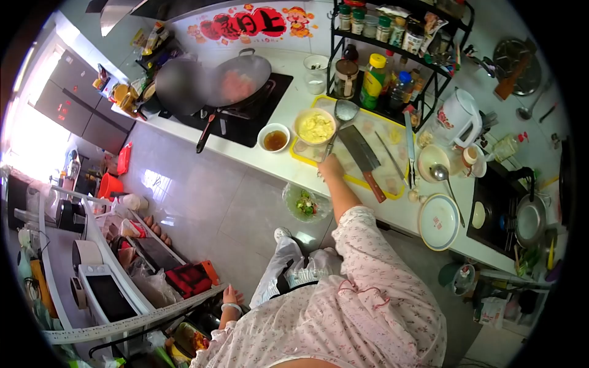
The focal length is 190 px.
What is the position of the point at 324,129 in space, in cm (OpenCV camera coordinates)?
(12.8, -18.0, 60.9)

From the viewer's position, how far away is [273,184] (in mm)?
1462

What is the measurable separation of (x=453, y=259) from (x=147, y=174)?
17.248 ft

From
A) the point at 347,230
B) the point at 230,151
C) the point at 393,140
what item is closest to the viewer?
the point at 347,230

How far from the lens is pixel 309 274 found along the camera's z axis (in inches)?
17.64

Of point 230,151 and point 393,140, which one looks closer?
point 393,140

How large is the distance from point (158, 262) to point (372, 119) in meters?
1.564

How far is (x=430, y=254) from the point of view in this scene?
3.645 ft

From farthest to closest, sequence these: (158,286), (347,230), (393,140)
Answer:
(158,286) > (393,140) > (347,230)

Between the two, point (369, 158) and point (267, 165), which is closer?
point (369, 158)

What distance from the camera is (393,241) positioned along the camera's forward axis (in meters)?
1.215

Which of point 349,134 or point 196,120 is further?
point 196,120

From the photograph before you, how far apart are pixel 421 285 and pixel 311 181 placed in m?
0.508

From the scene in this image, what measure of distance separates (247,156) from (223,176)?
3.022ft

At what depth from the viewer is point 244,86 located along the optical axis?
722 millimetres

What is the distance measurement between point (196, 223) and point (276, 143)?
1319 mm

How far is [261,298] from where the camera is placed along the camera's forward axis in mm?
455

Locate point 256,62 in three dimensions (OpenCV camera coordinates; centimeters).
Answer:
(-12.2, -49.2, 64.8)

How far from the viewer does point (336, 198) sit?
452 mm

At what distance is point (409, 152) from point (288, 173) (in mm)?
466

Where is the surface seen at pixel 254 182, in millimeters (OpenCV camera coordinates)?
(-257, 0, 1489)

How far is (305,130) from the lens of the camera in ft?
2.058

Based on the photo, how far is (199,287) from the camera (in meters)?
1.110
